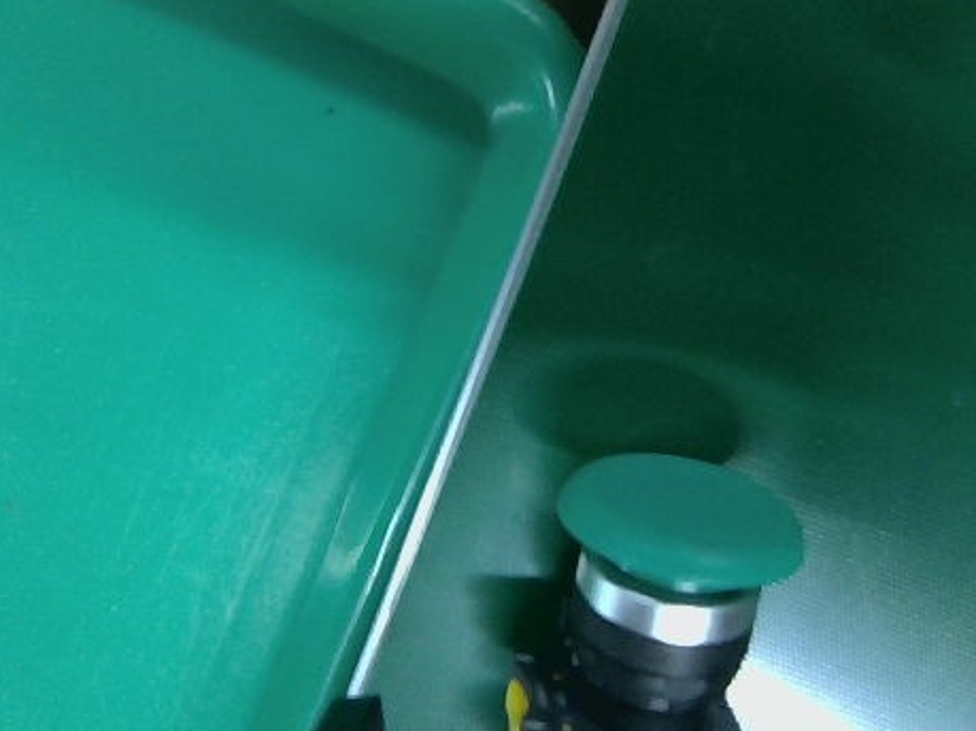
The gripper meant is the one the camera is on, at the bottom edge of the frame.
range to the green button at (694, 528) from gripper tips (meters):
0.03
